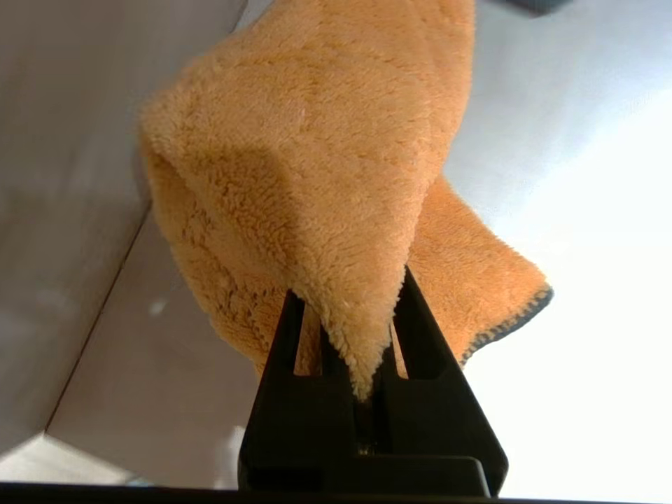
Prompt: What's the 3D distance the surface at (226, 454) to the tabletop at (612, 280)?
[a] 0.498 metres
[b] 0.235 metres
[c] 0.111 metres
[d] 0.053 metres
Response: b

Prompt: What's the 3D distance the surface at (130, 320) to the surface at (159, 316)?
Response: 0.016 metres

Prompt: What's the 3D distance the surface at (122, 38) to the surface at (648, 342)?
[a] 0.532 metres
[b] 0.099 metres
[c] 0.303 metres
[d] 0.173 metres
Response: c

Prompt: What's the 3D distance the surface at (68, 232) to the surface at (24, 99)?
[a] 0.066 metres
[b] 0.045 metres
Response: a

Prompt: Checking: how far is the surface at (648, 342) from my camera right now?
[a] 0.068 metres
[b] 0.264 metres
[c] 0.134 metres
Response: b

